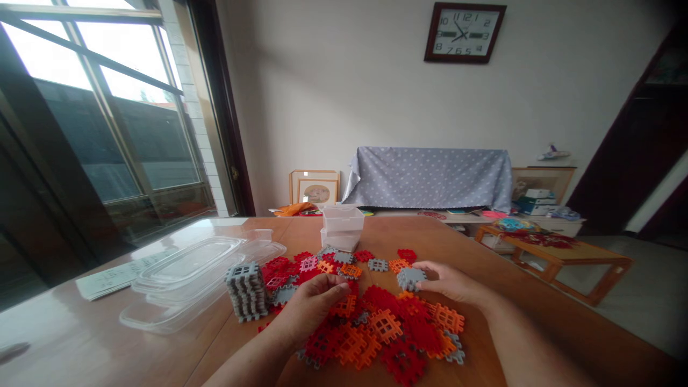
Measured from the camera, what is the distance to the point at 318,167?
66.55 inches

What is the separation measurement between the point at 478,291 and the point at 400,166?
1323 mm

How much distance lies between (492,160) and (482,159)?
0.103 meters

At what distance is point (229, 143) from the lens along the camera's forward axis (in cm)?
127.7

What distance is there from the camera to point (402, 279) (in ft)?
1.343

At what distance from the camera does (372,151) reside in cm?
136.0

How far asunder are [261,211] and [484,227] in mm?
2141

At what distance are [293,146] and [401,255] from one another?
1517mm

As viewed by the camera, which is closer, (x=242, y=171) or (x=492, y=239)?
(x=242, y=171)

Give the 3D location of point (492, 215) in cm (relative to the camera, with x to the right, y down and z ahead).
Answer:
(147.5, 22.0, 172.6)

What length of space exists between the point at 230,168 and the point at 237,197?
1.087 feet

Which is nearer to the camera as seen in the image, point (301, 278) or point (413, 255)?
point (301, 278)

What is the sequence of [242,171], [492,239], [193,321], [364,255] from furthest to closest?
1. [492,239]
2. [242,171]
3. [364,255]
4. [193,321]

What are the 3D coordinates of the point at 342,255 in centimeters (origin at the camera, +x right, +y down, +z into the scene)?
(-1.0, 22.8, 51.3)

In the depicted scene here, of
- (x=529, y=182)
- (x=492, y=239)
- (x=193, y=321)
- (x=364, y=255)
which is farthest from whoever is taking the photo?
(x=529, y=182)

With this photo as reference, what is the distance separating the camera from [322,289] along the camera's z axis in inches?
12.12

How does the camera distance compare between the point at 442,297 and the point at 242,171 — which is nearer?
the point at 442,297

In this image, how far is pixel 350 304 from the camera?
0.346 meters

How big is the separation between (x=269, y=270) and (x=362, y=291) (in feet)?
0.857

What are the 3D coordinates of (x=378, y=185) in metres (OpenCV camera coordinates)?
(0.290, -0.156, 1.502)

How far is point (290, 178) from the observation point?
1722 mm

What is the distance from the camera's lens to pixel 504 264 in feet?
1.716

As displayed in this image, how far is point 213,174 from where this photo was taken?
4.821 feet
